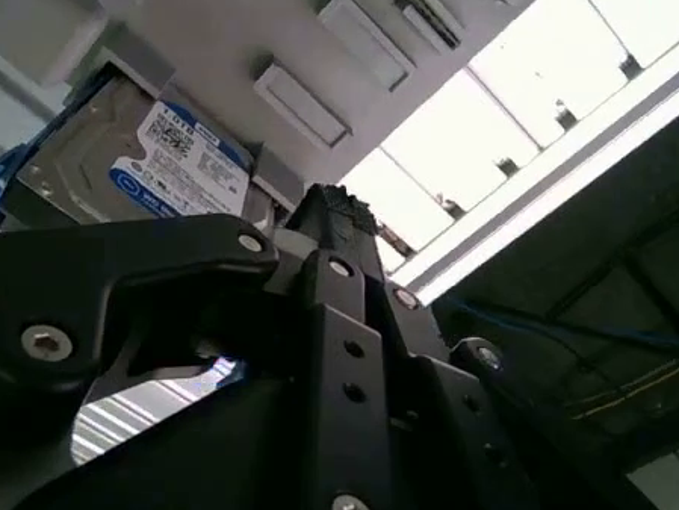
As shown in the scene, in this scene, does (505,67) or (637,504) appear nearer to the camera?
(637,504)

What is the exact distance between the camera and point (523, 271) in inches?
53.42

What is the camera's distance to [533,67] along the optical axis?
329 millimetres

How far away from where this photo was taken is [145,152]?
0.249 m

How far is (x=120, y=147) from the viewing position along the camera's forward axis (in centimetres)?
23.6

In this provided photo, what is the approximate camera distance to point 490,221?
1.241ft

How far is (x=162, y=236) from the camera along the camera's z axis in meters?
0.099

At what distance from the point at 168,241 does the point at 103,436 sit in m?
0.428

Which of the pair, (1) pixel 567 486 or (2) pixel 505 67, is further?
(2) pixel 505 67

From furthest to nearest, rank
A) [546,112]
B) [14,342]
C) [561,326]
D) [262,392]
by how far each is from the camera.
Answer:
[561,326]
[546,112]
[262,392]
[14,342]

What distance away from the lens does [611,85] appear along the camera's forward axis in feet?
1.101

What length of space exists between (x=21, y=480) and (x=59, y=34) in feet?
0.485

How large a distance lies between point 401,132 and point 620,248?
1.137 m

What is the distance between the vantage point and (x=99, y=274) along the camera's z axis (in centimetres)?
8.3

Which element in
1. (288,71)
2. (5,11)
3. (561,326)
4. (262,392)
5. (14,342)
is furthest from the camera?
(561,326)

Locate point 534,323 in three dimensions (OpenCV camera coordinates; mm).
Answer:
(413, 145, 1306)

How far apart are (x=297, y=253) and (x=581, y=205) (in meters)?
1.262

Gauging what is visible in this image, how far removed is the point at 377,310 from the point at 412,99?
226 millimetres

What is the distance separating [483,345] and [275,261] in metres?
0.046

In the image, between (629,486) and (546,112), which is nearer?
(629,486)

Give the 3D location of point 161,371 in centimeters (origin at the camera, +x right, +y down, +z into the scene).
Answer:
(-3.1, 2.0, 10.3)

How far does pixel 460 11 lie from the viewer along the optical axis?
0.303 m

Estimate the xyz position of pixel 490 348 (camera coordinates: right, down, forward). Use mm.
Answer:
(30, 19, 124)
